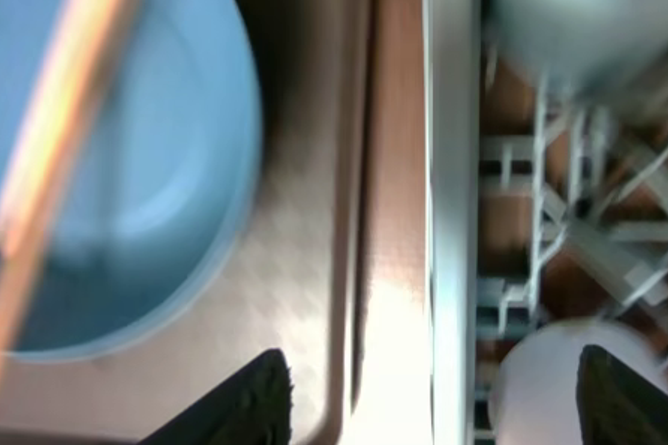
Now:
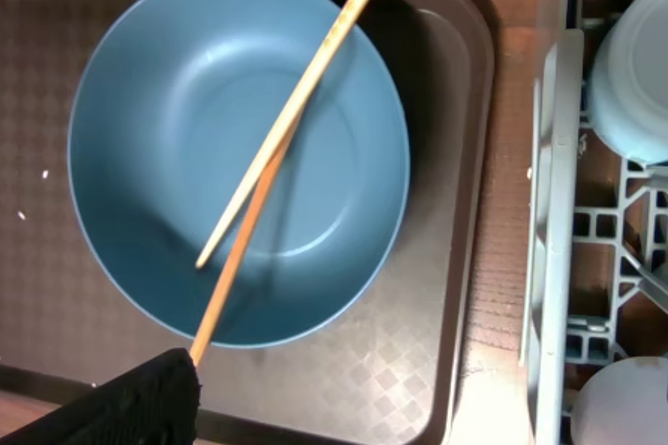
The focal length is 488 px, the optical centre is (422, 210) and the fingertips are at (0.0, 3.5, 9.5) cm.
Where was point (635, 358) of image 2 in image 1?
[561, 323]
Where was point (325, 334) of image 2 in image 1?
[184, 322]
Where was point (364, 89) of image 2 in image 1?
[199, 0]
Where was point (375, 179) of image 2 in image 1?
[227, 120]
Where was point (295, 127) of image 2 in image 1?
[114, 54]
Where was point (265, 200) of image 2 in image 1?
[84, 152]
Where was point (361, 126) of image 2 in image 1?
[200, 49]
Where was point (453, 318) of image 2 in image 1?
[340, 295]
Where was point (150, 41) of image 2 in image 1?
out of view
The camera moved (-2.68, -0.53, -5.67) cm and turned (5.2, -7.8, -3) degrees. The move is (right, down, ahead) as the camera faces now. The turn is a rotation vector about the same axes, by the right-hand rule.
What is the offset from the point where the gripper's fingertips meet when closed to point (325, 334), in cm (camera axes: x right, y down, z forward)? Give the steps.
In image 1: (184, 322)
Lens distortion: small
Corrected for the turn = (184, 322) rotated by (-5.2, 7.8, 3) degrees = (251, 351)
Disparity in x = 251 - 325 = -74 px
Pixels from centre = 251 - 422 = -171 px
Depth = (focal length * move right - pixels from centre * move ahead) / disparity = (488 * (-2.68) - (-171) * (-5.67)) / (-74) = (-1307.84 - 969.57) / (-74) = -2277.41 / (-74) = 30.8 cm
Right of the camera = (x - centre x) * depth / focal length = (325 - 422) * 30.8 / 488 = -6.1 cm
Down from the camera = (y - centre y) * depth / focal length = (334 - 210) * 30.8 / 488 = 7.8 cm
From the fingertips = (right, down, depth) - fingertips = (-6.1, 7.8, 30.8) - (0.0, 3.5, 9.5) = (-6.1, 4.3, 21.3) cm
Is that point where the fingertips would close? no
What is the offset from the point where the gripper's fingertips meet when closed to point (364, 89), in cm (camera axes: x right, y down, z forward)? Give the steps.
In image 1: (199, 0)
Lens distortion: small
Corrected for the turn = (199, 0) rotated by (-5.2, 7.8, 3) degrees = (290, 51)
Disparity in x = 290 - 364 = -74 px
Pixels from centre = 290 - 422 = -132 px
Depth = (focal length * move right - pixels from centre * move ahead) / disparity = (488 * (-2.68) - (-132) * (-5.67)) / (-74) = (-1307.84 - 748.44) / (-74) = -2056.28 / (-74) = 27.8 cm
Right of the camera = (x - centre x) * depth / focal length = (364 - 422) * 27.8 / 488 = -3.3 cm
Down from the camera = (y - centre y) * depth / focal length = (89 - 210) * 27.8 / 488 = -6.9 cm
From the fingertips = (right, down, depth) - fingertips = (-3.3, -6.9, 27.8) - (0.0, 3.5, 9.5) = (-3.3, -10.4, 18.3) cm
Is that point where the fingertips would close? no
